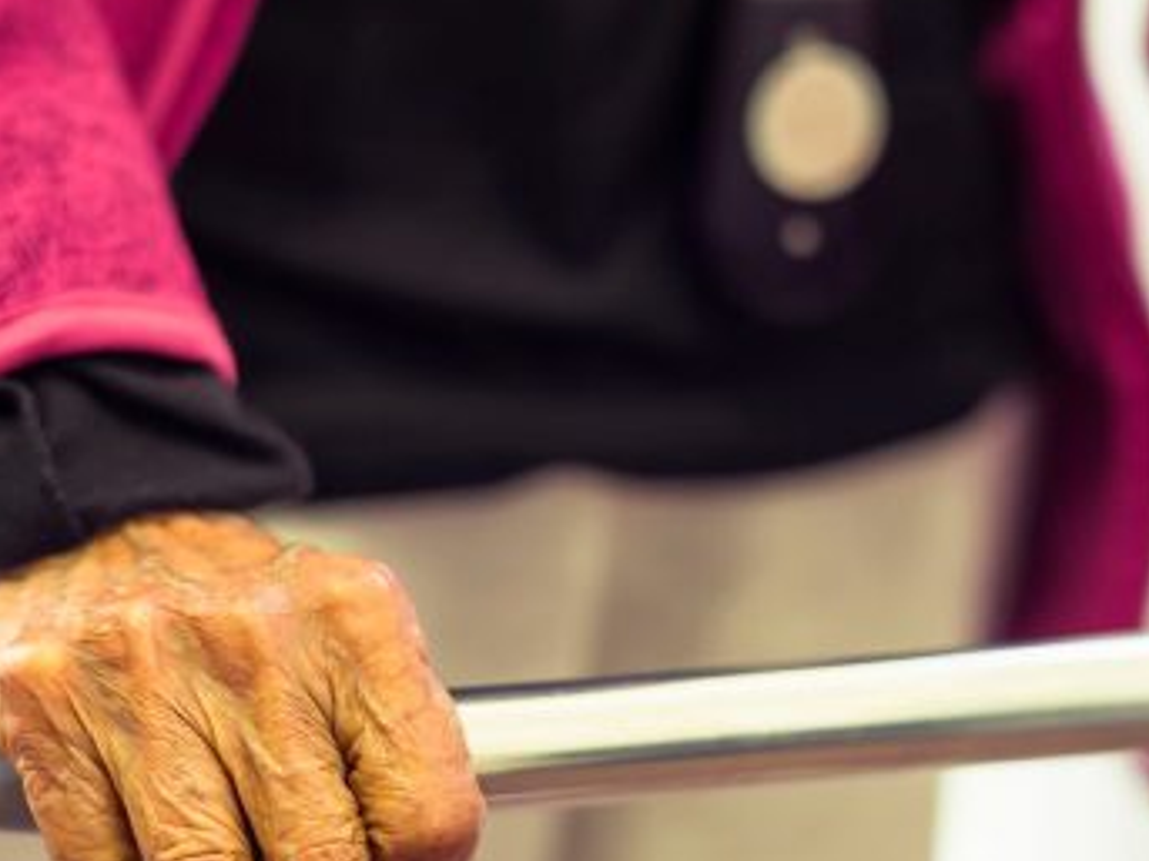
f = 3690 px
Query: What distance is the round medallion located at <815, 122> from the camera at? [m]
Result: 1.116 metres.
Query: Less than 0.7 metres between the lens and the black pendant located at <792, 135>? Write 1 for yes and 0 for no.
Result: 0
